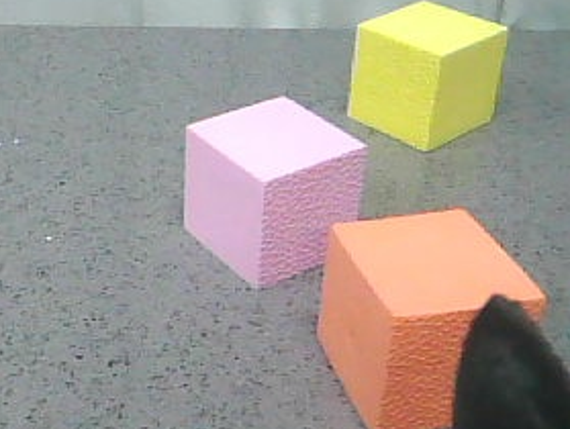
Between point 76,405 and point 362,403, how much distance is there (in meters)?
0.112

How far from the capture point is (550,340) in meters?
0.454

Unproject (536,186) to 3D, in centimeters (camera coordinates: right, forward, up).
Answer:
(13.4, 56.7, 1.5)

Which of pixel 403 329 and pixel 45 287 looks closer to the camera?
pixel 403 329

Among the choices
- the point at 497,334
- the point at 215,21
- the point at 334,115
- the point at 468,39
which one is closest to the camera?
the point at 497,334

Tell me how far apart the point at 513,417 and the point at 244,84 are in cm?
56.9

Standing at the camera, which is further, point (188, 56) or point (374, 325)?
point (188, 56)

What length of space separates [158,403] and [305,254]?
11.3 cm

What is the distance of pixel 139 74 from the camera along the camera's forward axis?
2.159ft

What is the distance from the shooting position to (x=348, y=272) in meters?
0.394

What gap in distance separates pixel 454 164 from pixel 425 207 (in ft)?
0.175

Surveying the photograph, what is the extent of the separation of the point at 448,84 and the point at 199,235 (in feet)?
0.571

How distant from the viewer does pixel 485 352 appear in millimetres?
104

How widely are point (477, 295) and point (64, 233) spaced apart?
0.711ft

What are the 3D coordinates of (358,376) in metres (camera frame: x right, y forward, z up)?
(0.028, 0.399, -0.063)

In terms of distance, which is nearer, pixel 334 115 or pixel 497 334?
pixel 497 334

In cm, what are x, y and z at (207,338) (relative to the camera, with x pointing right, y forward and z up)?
(-3.4, 43.6, -5.4)

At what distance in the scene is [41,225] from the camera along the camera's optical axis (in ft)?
1.641

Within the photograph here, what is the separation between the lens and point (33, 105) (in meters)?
0.612

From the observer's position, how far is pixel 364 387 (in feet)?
1.291

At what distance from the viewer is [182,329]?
439 millimetres

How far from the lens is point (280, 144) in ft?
1.520

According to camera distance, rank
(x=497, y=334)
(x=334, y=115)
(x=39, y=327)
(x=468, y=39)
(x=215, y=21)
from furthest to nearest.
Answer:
(x=215, y=21)
(x=334, y=115)
(x=468, y=39)
(x=39, y=327)
(x=497, y=334)
